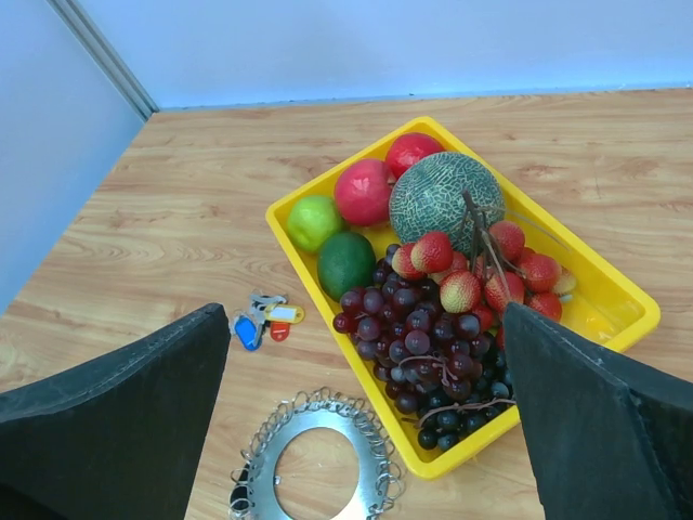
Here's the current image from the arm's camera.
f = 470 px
Along the approach axis only, how far from the fingertips to the yellow tray @ (611, 313)? Reply in plain English. Only counting the approach direction, the yellow tray @ (611, 313) is forward of the fingertip plane by 0.155 m.
Left or right: which way must the jaws travel to line up with the yellow tray @ (611, 313)? Reply in plain English. In this image, the yellow tray @ (611, 313) sits on the gripper's right.
